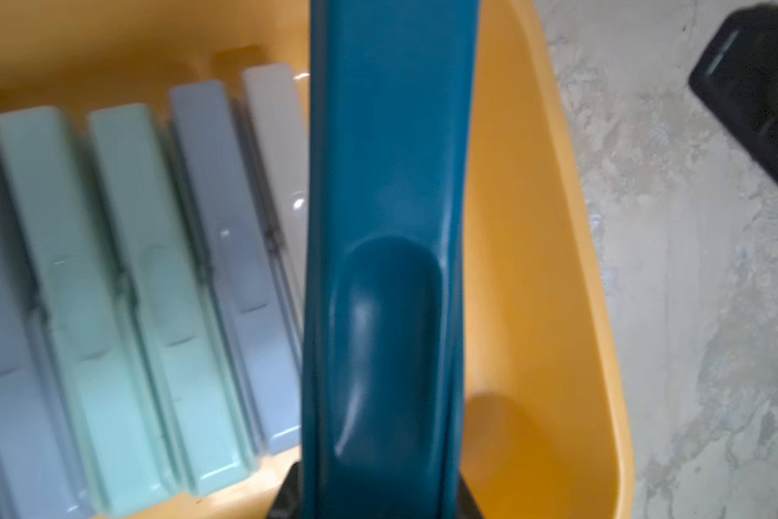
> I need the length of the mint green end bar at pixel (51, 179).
13 cm
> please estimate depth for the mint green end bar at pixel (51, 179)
14 cm
